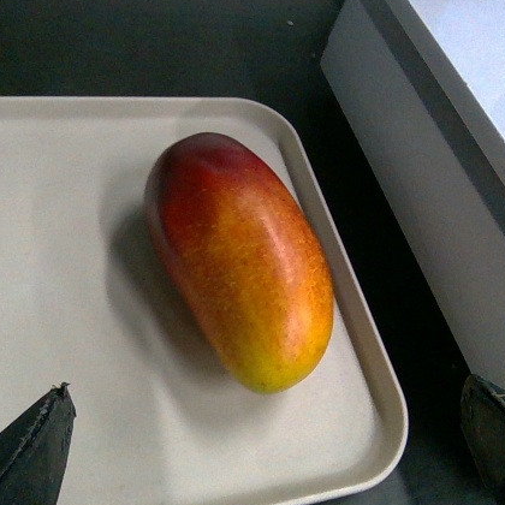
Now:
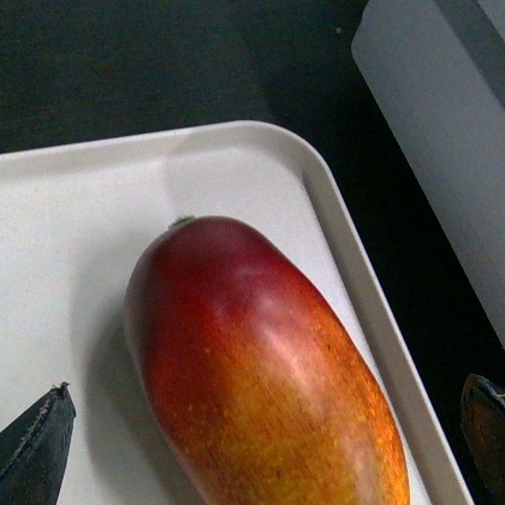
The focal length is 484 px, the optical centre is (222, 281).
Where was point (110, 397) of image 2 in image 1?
[124, 262]
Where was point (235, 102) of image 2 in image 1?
[231, 93]
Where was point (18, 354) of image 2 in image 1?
[60, 227]
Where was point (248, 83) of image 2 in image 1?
[242, 83]
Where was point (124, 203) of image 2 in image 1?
[145, 145]
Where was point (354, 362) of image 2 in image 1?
[299, 215]
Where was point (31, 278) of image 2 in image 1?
[74, 182]
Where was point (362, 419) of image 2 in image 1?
[302, 241]
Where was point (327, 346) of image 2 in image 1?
[282, 200]
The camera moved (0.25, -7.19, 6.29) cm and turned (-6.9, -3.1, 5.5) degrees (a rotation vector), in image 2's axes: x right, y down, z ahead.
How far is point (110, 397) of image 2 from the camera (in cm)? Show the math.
In image 1: (124, 262)
Lens distortion: small
Without the rotation = (124, 262) rotated by (6.9, 3.1, -5.5) degrees = (146, 212)
Shift in y = 212 - 397 = -185 px
Pixels from centre = 212 - 281 = -69 px
Depth = (focal length · move down - pixels from centre · move ahead) / shift = (484 · (-7.19) - (-69) · 6.29) / (-185) = (-3479.96 - (-434.01)) / (-185) = -3045.95 / (-185) = 16.5 cm
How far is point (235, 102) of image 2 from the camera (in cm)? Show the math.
In image 1: (231, 93)
Lens distortion: small
Without the rotation = (231, 93) rotated by (6.9, 3.1, -5.5) degrees = (236, 21)
Shift in y = 21 - 102 = -81 px
Pixels from centre = 21 - 281 = -260 px
Depth = (focal length · move down - pixels from centre · move ahead) / shift = (484 · (-7.19) - (-260) · 6.29) / (-81) = (-3479.96 - (-1635.4)) / (-81) = -1844.56 / (-81) = 22.8 cm
